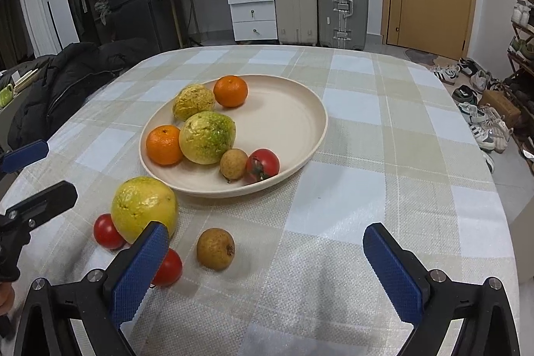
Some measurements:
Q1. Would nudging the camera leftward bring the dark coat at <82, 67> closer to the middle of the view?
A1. yes

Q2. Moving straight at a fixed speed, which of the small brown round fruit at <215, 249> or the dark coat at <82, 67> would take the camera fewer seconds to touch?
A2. the small brown round fruit

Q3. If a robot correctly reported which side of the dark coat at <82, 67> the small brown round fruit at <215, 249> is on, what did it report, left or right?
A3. right

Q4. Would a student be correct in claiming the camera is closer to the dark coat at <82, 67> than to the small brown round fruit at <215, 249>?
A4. no

